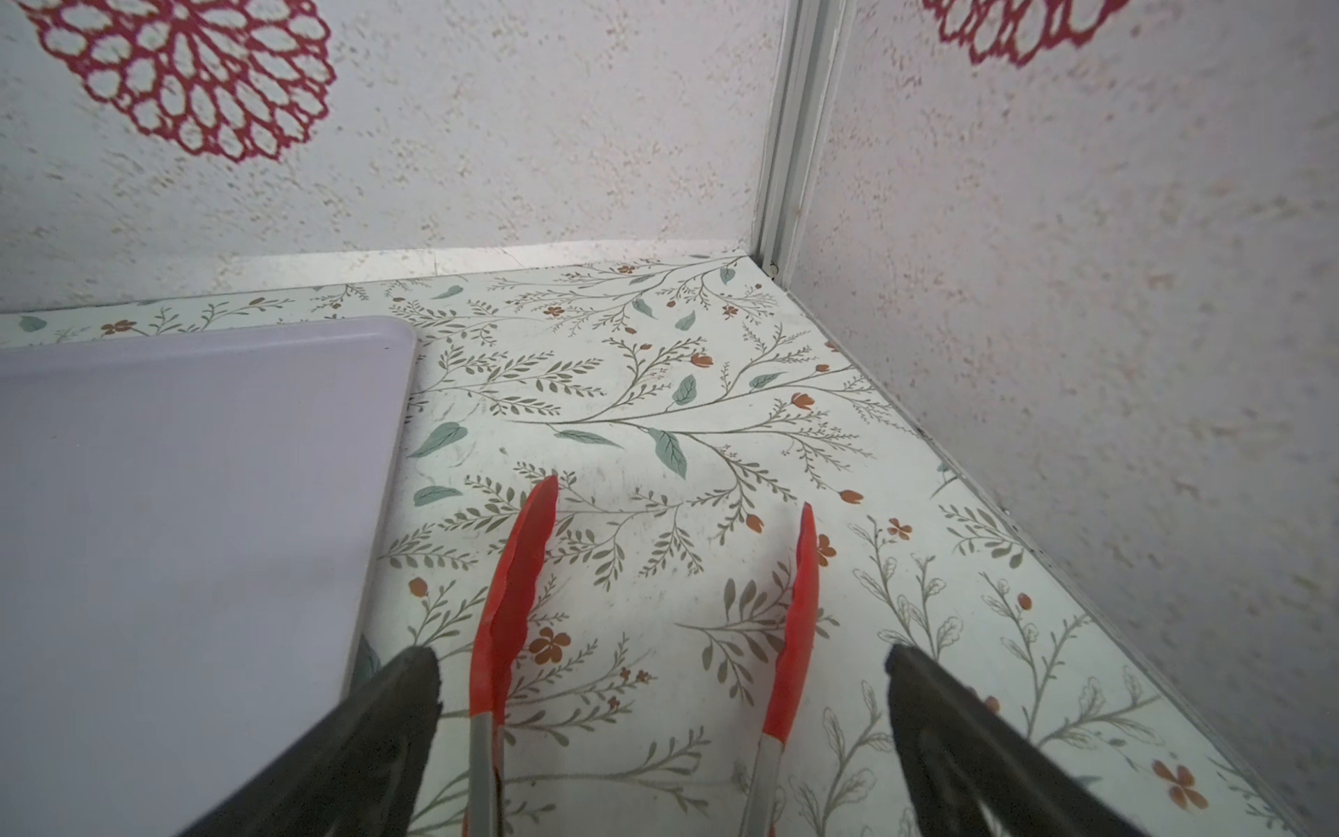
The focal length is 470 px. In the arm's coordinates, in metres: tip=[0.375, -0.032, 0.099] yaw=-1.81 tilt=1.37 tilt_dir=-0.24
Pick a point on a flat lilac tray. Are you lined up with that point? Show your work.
Flat lilac tray: at (183, 521)
Going straight down, the gripper lands at: (655, 808)
Offset right in the picture ≈ -0.215 m
Offset up in the picture ≈ 0.094 m
Picture right, in the arm's axes = (cos(yaw), sin(yaw)) = (cos(-1.81), sin(-1.81)) = (-0.237, -0.972)
Picture up, in the arm's axes = (-sin(yaw), cos(yaw)) = (0.972, -0.237)
Move = offset right · picture right + offset up · picture up = -0.215 · (-0.237, -0.972) + 0.094 · (0.972, -0.237) = (0.142, 0.187) m
Goal = tip + move = (0.375, -0.032) + (0.142, 0.187) = (0.517, 0.155) m
Distance to move = √(0.142² + 0.187²) = 0.235 m
Lined up (within 0.02 m)? 0.235 ≥ 0.02, so no
